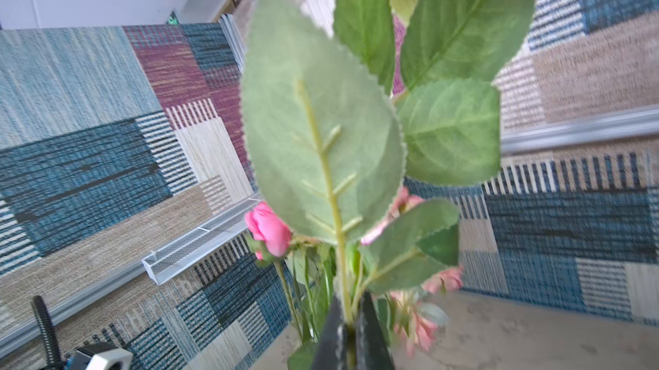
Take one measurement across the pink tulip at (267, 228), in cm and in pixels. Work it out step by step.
True span ≈ 5.3 cm
Opposite edges: (251, 211), (287, 250)
Span in pixels = √((287 - 251)² + (250 - 211)²) = 53 px
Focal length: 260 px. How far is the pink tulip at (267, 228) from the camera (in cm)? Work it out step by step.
Distance from the camera = focal length × true span / span in pixels = 260 × 5.3 / 53 = 26.0 cm
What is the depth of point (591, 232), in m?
0.500
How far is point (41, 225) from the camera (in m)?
0.545
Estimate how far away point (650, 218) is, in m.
0.441
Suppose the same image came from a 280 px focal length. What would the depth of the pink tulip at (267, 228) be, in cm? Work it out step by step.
Distance from the camera = focal length × true span / span in pixels = 280 × 5.3 / 53 = 28.0 cm
